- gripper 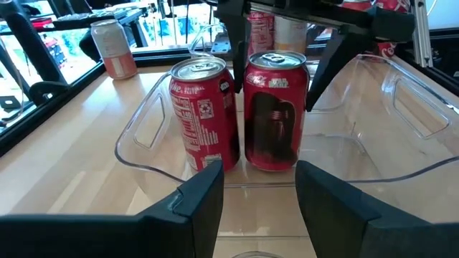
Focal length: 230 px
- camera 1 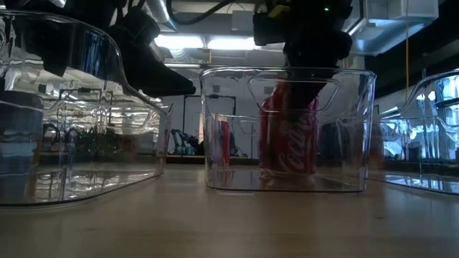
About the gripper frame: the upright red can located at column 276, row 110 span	12.2 centimetres
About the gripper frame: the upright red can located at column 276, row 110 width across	5.7 centimetres
